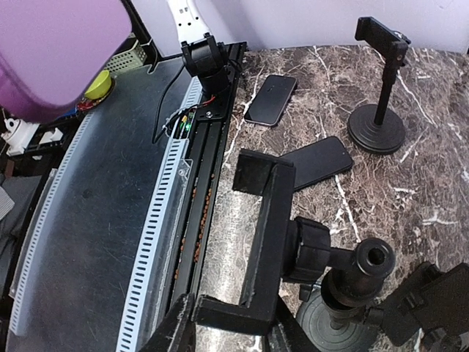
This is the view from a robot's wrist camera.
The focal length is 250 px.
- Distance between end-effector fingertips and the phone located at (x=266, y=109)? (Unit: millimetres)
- About 442 mm
